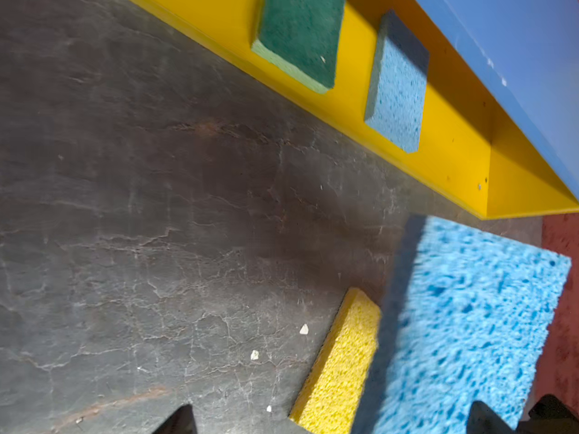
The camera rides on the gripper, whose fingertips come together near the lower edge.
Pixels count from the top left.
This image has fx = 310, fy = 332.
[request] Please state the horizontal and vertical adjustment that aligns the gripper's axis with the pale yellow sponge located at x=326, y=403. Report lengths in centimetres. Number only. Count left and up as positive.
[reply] [0.1, -14.5]
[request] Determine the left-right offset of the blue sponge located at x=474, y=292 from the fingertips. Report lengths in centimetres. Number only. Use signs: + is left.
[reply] -5.7
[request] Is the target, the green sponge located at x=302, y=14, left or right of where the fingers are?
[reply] left
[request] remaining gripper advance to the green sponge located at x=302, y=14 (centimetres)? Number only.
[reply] 23.1
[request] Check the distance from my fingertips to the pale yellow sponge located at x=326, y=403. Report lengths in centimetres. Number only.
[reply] 18.8
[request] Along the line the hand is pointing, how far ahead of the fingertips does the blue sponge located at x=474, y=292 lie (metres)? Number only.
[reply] 0.038
